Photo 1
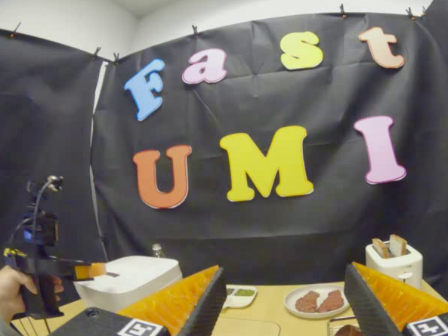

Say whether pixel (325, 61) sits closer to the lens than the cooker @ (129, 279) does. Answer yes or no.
No.
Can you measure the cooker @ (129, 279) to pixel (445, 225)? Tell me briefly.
Best guess: 1149 millimeters.
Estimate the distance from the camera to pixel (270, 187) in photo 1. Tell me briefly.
939 millimeters from the camera.
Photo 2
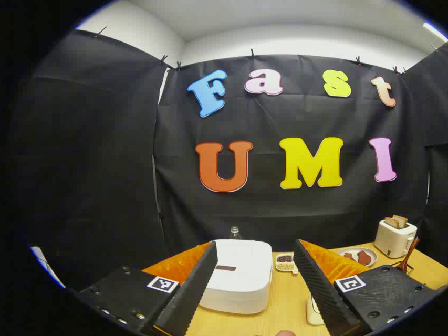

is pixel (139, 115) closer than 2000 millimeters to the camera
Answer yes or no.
Yes.
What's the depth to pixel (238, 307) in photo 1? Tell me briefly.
About 619 millimeters from the camera.
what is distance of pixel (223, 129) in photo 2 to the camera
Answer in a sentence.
Its depth is about 930 millimeters.
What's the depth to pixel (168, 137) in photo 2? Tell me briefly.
Depth: 996 millimeters.
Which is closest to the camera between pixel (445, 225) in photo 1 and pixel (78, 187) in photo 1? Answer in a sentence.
Pixel (445, 225) in photo 1 is nearer.
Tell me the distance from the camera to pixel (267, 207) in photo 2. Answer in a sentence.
It's about 833 millimeters away.
